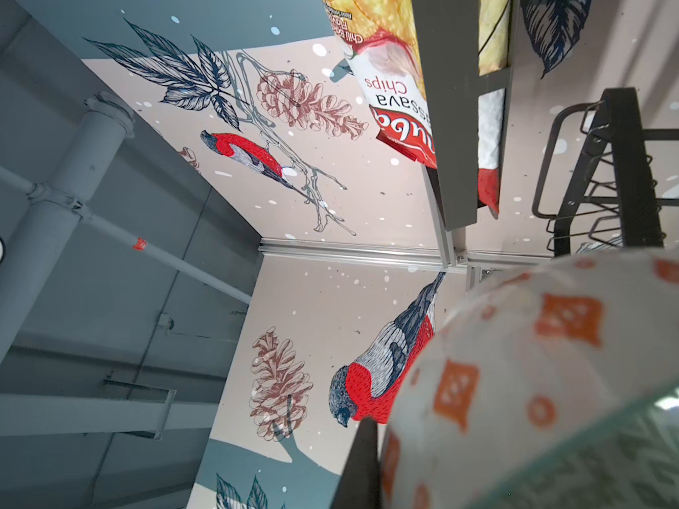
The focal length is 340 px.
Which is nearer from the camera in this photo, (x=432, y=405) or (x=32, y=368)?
(x=432, y=405)

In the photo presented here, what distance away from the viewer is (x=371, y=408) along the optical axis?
2.545 ft

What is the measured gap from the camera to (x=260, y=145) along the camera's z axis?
64.6 centimetres

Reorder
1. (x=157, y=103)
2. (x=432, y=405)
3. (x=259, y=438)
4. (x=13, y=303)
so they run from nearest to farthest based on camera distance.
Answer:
(x=432, y=405) → (x=157, y=103) → (x=259, y=438) → (x=13, y=303)

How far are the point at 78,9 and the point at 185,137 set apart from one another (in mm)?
225

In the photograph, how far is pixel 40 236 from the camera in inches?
62.45

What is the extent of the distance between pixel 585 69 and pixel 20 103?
2809mm

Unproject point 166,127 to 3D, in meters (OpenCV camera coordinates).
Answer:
(-0.309, -0.220, 0.674)

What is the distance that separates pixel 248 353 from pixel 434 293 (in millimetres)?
491

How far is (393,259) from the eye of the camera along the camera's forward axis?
858 millimetres

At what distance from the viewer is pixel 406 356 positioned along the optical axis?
2.579 ft

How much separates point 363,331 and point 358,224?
0.796 feet

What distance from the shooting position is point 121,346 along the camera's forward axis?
2833 mm

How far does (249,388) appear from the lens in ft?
2.94

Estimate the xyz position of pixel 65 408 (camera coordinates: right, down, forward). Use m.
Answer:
(-1.347, 0.713, 1.991)

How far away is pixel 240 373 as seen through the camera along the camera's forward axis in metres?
0.92

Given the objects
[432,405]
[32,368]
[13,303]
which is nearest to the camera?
[432,405]

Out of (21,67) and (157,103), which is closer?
(157,103)

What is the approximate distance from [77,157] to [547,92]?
6.340 ft

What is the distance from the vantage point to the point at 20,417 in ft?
6.01

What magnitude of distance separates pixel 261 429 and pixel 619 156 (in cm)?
86.0

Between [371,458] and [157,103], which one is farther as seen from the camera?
[157,103]

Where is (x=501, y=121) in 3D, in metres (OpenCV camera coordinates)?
(0.124, -0.095, 0.243)
